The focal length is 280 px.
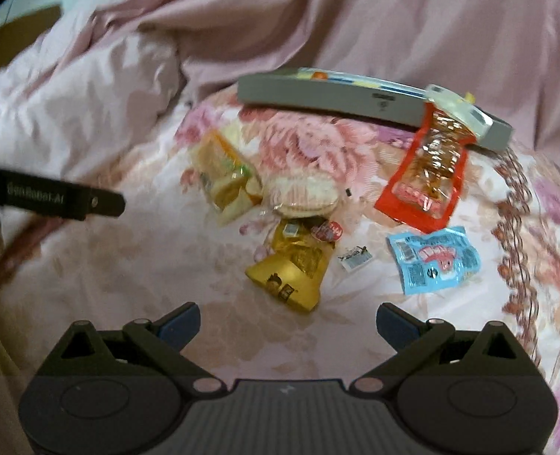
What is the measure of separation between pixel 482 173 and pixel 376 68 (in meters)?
0.357

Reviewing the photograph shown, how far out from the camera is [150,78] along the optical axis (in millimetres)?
367

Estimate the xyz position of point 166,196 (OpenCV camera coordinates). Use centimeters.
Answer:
(-13.9, -3.9, 31.7)

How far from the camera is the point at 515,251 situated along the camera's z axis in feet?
0.756

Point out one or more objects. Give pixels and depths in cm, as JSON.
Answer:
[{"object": "floral bedsheet", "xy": [219, 278], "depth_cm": 23.4}, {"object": "gold packet", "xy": [294, 267], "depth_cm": 22.3}, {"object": "pink drape", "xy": [361, 25], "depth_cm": 43.5}]

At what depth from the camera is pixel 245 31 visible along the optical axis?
40.7 centimetres

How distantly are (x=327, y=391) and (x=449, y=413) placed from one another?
0.026 metres

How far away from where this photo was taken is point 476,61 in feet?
1.257

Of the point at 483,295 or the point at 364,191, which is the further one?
the point at 364,191

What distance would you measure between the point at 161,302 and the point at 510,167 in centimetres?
41.2

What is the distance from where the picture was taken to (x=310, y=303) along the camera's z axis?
0.673ft

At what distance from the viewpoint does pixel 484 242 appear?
24.3 cm

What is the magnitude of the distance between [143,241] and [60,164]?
6.23 inches

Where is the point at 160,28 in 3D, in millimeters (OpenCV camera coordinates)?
(-200, -330, 336)

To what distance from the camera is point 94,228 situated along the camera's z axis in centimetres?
26.7

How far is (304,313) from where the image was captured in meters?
0.209

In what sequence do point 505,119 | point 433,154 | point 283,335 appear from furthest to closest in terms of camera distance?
point 505,119 → point 433,154 → point 283,335

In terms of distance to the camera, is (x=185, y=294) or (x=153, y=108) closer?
(x=185, y=294)
